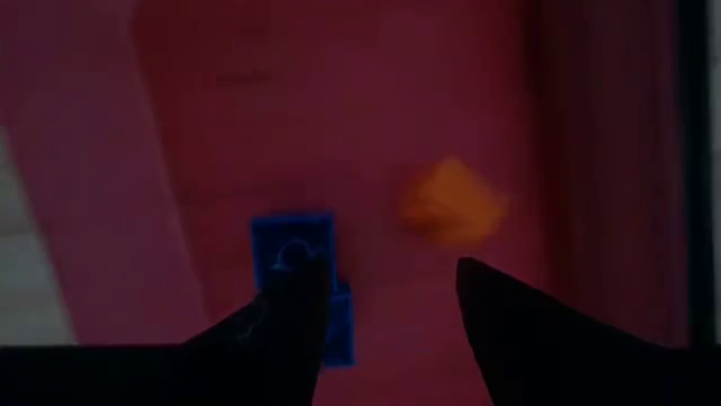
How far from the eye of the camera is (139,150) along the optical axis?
0.158m

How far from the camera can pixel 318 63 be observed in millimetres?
162

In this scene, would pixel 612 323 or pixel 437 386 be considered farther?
pixel 437 386

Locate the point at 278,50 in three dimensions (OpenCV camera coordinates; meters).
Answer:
(-0.037, -0.067, 0.159)

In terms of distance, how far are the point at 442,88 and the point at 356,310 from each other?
11.3 centimetres

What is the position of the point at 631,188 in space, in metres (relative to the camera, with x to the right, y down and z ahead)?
(0.110, -0.006, 0.150)

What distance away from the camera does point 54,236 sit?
0.518 ft

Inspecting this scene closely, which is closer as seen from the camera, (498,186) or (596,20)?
(596,20)

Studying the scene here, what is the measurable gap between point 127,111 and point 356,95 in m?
0.098

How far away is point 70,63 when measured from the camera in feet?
0.492

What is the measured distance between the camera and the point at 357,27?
0.162 meters

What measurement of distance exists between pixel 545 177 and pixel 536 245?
34mm

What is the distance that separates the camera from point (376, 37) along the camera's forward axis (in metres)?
0.163

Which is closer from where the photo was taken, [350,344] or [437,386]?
[350,344]

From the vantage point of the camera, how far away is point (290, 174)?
167 mm

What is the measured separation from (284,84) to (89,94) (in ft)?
0.266

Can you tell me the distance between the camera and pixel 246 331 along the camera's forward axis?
6.1 cm

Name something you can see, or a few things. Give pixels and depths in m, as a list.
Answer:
- blurred orange block (451, 200): 0.178 m
- blue block (291, 250): 0.150 m
